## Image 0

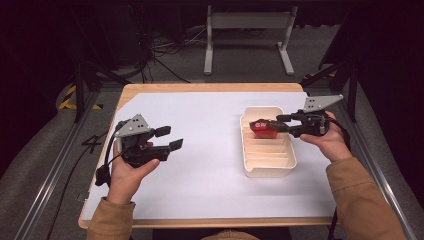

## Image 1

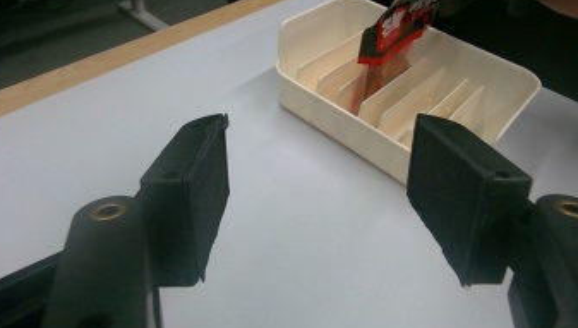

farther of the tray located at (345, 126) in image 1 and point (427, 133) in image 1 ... the tray located at (345, 126) in image 1
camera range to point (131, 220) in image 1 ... 7.3 cm
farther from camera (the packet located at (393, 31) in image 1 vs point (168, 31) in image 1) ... point (168, 31) in image 1
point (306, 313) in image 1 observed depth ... 27.2 cm
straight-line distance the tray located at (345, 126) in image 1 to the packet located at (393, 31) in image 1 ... 9.6 cm
